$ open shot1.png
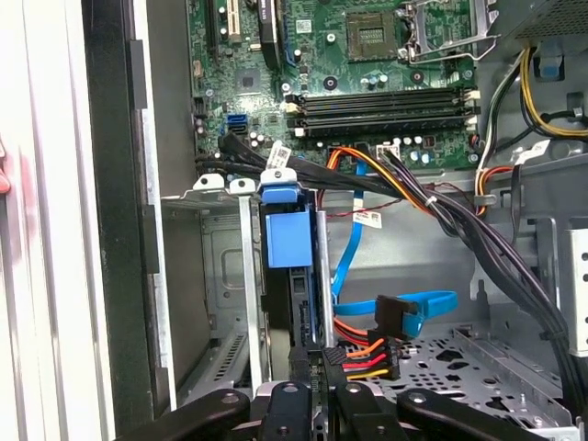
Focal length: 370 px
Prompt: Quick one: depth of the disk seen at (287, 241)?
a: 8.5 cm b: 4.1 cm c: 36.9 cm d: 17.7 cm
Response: d: 17.7 cm

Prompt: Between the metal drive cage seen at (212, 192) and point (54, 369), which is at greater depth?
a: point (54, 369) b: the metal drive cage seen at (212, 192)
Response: a: point (54, 369)

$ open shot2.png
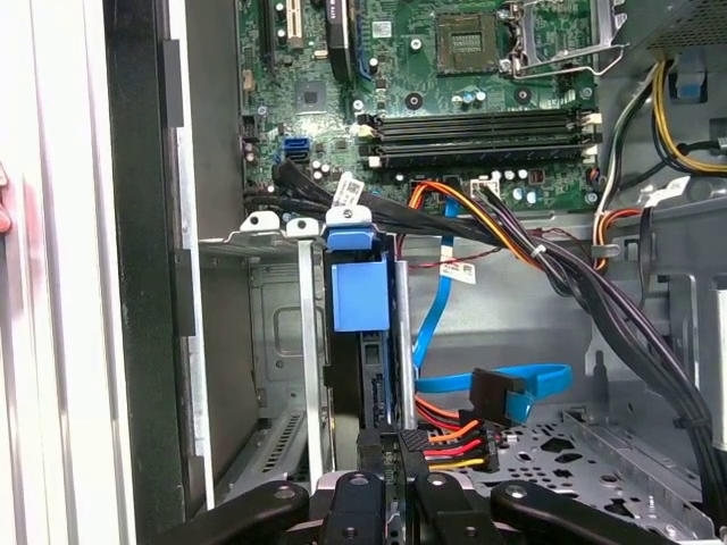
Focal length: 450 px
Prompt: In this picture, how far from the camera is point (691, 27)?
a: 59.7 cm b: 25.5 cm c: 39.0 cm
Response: b: 25.5 cm

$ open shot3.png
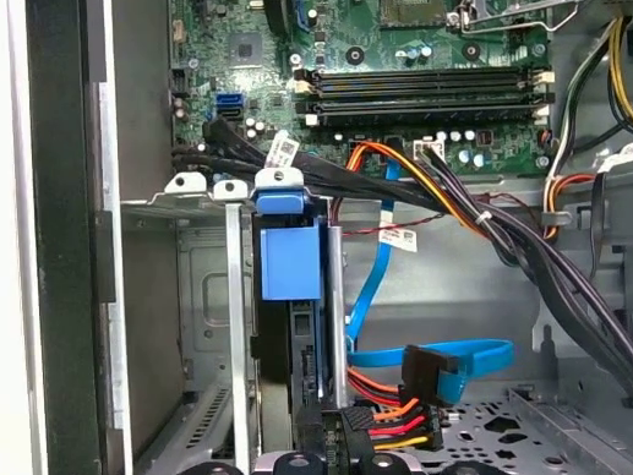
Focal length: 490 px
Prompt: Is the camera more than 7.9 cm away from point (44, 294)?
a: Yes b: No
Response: a: Yes

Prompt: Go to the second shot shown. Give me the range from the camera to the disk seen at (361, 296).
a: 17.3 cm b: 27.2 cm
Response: a: 17.3 cm

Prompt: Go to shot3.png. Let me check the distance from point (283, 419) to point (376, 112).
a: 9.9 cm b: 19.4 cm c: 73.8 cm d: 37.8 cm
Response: b: 19.4 cm

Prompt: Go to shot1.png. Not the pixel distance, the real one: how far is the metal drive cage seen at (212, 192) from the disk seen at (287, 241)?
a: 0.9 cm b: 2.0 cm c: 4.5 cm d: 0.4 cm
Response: c: 4.5 cm

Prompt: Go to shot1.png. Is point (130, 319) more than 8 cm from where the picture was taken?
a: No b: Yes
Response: b: Yes

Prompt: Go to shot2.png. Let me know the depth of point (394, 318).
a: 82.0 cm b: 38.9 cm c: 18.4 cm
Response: c: 18.4 cm

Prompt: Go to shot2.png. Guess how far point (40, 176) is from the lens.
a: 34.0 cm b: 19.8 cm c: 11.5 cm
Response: a: 34.0 cm

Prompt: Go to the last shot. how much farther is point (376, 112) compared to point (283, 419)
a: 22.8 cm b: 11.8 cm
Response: b: 11.8 cm

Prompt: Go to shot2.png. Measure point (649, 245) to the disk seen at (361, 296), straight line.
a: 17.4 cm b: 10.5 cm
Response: a: 17.4 cm

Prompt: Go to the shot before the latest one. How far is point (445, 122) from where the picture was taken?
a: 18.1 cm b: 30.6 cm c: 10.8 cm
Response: b: 30.6 cm

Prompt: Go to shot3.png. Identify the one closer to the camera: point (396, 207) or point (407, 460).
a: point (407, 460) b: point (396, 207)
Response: a: point (407, 460)

